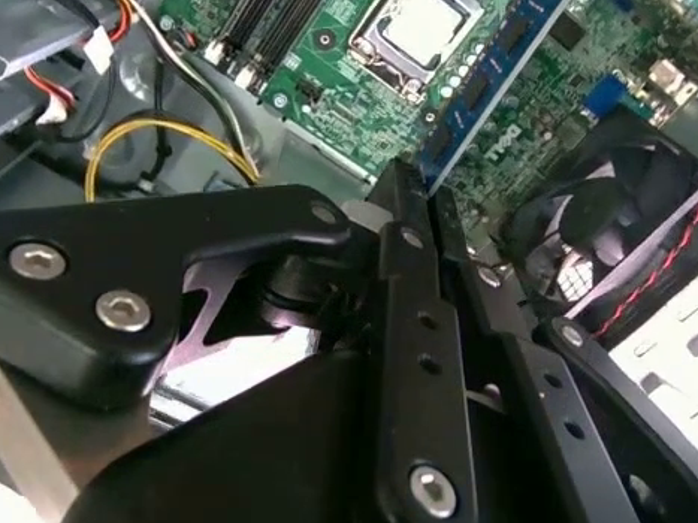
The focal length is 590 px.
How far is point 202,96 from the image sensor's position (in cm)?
34.5

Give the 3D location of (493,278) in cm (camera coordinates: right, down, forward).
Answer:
(3.2, 0.4, 12.8)

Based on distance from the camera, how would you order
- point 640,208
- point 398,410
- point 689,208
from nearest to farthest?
point 398,410, point 689,208, point 640,208

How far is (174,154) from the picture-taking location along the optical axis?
1.206ft

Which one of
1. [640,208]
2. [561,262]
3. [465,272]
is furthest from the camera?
[561,262]

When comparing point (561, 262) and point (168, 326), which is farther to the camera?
point (561, 262)

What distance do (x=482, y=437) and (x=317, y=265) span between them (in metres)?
0.044

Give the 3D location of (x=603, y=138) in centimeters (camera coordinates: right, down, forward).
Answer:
(12.8, -6.2, 29.1)

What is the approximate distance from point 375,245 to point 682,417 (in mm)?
464

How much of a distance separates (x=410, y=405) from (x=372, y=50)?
0.281 m

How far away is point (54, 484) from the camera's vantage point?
69 millimetres

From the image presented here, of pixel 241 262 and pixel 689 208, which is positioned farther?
pixel 689 208

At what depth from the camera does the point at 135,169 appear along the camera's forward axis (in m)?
0.372

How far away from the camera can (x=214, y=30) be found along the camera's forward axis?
0.318m

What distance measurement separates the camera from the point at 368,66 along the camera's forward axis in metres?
0.326

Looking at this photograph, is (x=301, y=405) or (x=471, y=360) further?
(x=471, y=360)

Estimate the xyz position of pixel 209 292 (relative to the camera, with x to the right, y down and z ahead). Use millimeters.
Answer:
(-23, 5, 99)

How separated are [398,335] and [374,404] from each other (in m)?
0.015

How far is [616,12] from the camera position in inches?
12.36

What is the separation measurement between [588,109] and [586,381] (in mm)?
275

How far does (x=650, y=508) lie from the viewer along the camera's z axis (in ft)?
0.311

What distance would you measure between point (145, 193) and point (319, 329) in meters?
0.298

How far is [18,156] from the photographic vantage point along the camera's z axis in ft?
1.009
